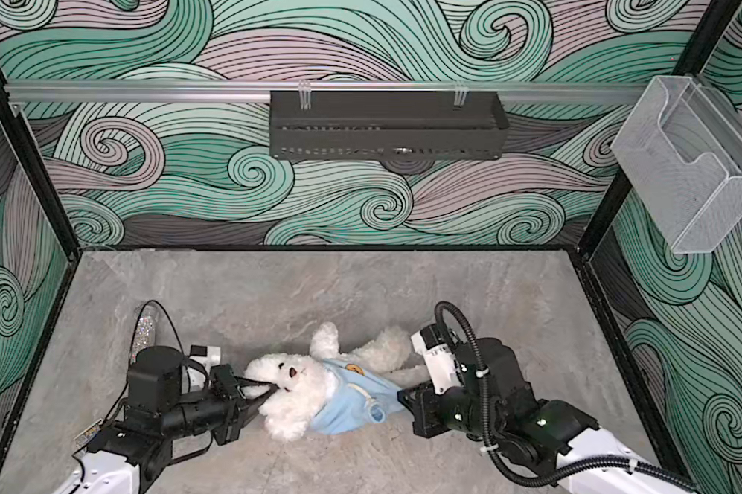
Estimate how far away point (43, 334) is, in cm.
113.8
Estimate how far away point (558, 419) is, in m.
0.586
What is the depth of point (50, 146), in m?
1.071
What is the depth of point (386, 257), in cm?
122.2
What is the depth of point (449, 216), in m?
1.211
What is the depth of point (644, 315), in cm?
107.7
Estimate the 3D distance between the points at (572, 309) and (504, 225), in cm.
23.9
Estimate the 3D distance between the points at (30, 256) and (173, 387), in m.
0.623
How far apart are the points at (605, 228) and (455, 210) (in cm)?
33.1
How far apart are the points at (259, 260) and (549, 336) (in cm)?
62.9
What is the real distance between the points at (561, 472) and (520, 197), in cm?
75.9
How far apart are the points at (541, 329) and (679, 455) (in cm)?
31.8
